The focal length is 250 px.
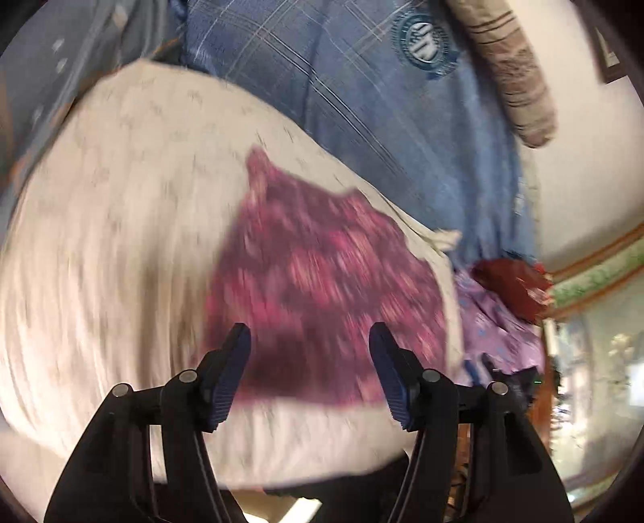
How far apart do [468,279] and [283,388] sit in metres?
0.79

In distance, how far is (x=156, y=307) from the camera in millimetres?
151

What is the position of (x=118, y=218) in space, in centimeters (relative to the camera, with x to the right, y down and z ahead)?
(-14.8, -3.5, 14.6)

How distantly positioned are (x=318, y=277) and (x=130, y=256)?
183mm

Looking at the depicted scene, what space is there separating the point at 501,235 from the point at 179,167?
0.91m

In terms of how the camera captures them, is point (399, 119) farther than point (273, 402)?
Yes

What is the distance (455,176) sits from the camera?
0.50 m

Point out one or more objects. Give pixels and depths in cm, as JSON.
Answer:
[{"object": "small magenta floral garment", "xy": [322, 282], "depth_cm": 26.5}, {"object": "cream leaf-print pillow", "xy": [121, 241], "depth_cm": 14.4}, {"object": "blue plaid pillow", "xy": [382, 113], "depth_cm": 38.4}]

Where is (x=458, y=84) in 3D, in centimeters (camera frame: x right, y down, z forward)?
(29.5, -35.8, 32.8)

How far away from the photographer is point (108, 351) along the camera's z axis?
0.380 feet

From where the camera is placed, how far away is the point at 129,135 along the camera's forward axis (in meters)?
0.17

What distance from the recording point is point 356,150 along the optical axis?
1.424 feet

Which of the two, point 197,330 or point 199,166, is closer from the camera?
point 197,330

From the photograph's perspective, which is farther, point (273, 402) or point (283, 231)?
point (283, 231)

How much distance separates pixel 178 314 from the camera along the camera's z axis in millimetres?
160

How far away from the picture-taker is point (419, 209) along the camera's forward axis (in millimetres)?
555

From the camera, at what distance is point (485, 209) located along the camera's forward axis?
55.5 cm

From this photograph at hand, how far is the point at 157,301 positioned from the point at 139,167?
0.397ft
